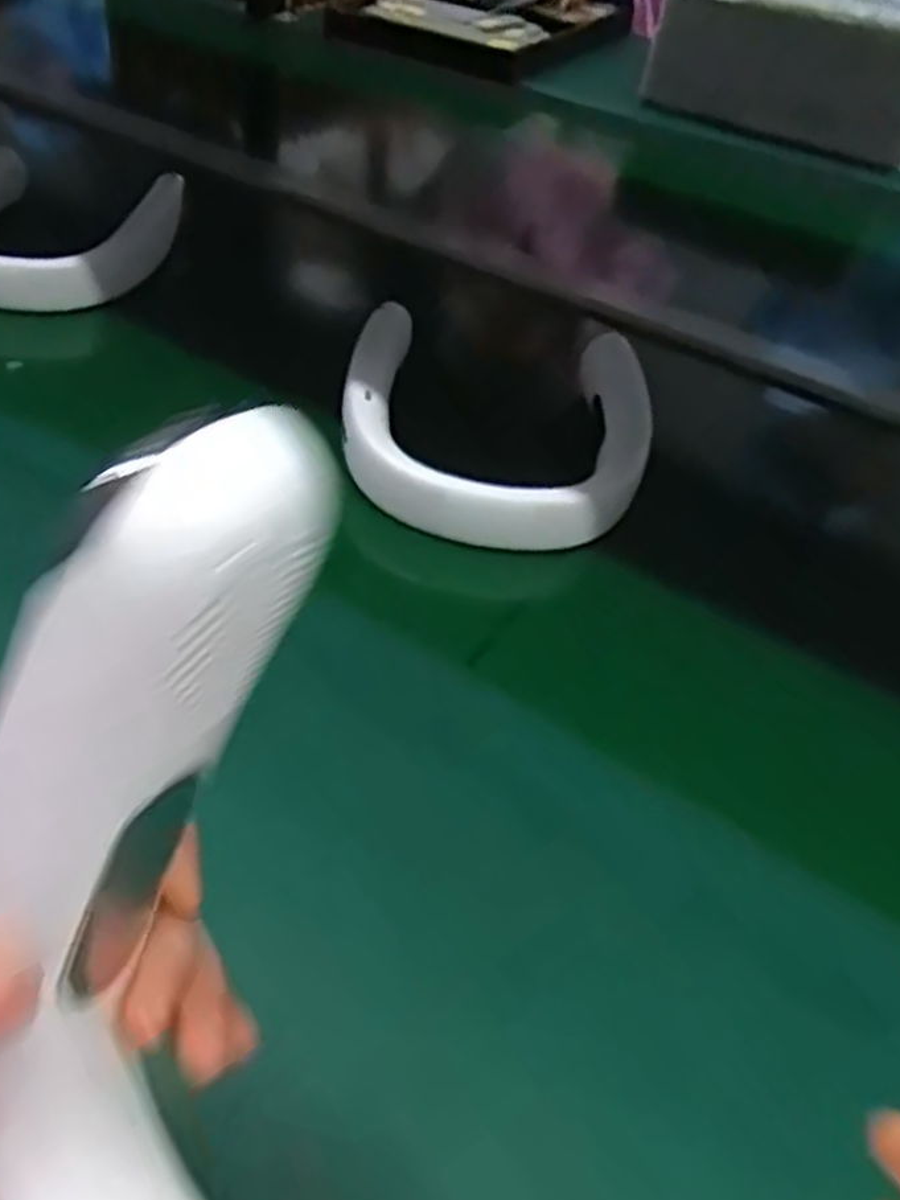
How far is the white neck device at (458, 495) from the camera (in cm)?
62.9
